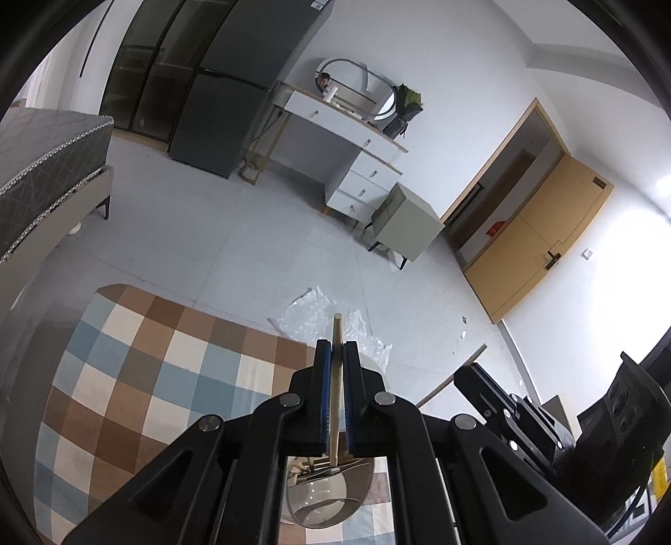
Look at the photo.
Let me know the depth of the point at (x=148, y=418).

approx. 25.5 centimetres

Let me know the depth of the point at (x=212, y=342).

approx. 40.2 centimetres

Let me know the depth of the point at (x=545, y=232).

approx. 198.2 centimetres

Let me know the depth of the utensil cup near (x=327, y=490).

approx. 28.9 centimetres

Let me know the depth of the point at (x=276, y=110).

approx. 154.3 centimetres

